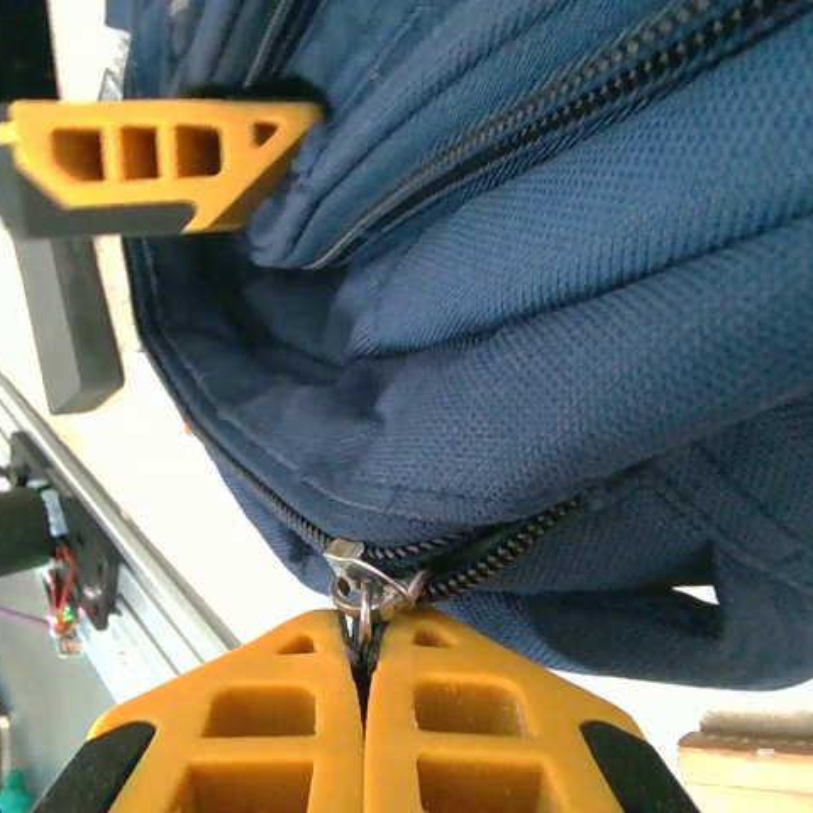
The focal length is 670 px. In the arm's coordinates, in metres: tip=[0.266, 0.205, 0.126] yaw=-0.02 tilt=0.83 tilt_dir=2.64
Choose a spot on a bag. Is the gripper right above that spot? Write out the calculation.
Bag: pixel (610, 422)
Where the gripper would land: (678, 494)
Gap right in the picture ~ 0.030 m, after correcting for the viewing angle (in raw pixels, the point is left of the landing spot)
Gap up in the picture ~ 0.034 m
Picture right, in the arm's axes = (cos(yaw), sin(yaw)) = (cos(-0.02), sin(-0.02)) = (1.000, -0.020)
Picture up, in the arm's axes = (-sin(yaw), cos(yaw)) = (0.020, 1.000)
Move = gap right * picture right + gap up * picture up = 0.030 * (1.000, -0.020) + 0.034 * (0.020, 1.000) = (0.031, 0.033) m
Goal = tip + move = (0.266, 0.205) + (0.031, 0.033) = (0.297, 0.238) m
Length of the move = sqrt(0.031**2 + 0.033**2) = 0.045 m
Lined up (within 0.02 m)? 0.045 >= 0.02, so no
